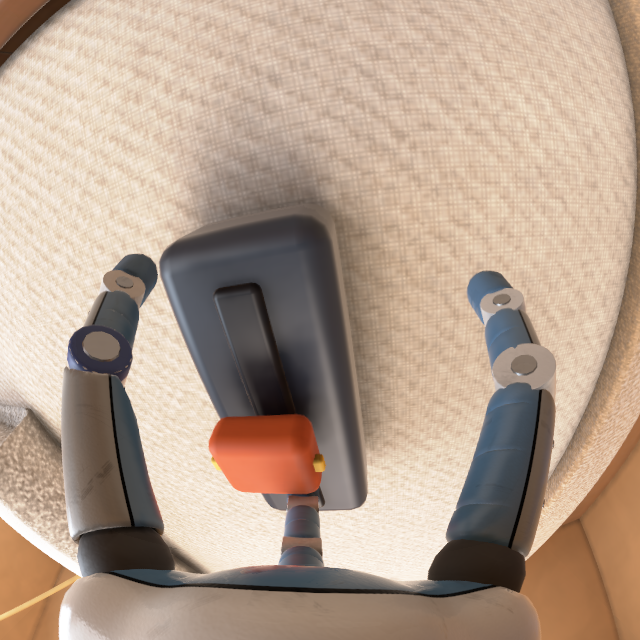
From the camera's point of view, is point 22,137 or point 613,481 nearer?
point 22,137

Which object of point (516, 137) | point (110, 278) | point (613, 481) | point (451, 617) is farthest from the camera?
point (613, 481)

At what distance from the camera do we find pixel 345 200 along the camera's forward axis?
7.16 inches

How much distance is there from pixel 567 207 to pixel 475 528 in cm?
22.9

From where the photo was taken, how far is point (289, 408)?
16.5 centimetres

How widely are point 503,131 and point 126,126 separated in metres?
0.255

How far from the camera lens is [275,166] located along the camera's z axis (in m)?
0.174

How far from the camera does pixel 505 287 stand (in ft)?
0.320

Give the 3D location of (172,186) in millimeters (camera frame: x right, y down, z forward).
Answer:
(-100, -91, 182)

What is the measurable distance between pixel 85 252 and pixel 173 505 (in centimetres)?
40.6

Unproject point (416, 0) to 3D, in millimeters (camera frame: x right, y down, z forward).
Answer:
(60, -198, 112)

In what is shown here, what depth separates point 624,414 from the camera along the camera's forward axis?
21.9 cm

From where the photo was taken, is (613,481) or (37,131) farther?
(613,481)

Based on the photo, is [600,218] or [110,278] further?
[600,218]

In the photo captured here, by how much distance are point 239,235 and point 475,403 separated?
24.3 centimetres

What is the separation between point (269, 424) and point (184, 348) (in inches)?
5.54

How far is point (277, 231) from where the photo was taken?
0.423 ft

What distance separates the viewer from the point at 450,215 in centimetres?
18.0

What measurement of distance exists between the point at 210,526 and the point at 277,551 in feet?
0.436

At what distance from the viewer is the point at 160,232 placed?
0.649 feet

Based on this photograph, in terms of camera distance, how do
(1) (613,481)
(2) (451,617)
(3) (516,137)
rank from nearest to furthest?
(2) (451,617) → (3) (516,137) → (1) (613,481)

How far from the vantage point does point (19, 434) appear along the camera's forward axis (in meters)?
0.291

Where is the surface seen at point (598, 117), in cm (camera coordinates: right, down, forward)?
(20.6, -15.0, 12.7)
